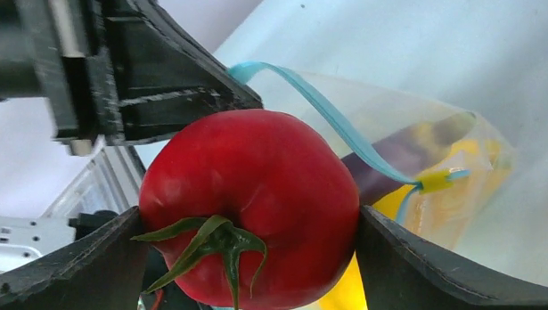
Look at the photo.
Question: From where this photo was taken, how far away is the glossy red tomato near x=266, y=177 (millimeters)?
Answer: 119 mm

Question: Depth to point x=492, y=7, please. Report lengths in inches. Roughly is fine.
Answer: 18 in

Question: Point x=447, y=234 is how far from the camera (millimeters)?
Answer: 373 mm

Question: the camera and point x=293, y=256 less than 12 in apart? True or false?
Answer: True

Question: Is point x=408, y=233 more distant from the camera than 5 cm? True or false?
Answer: True

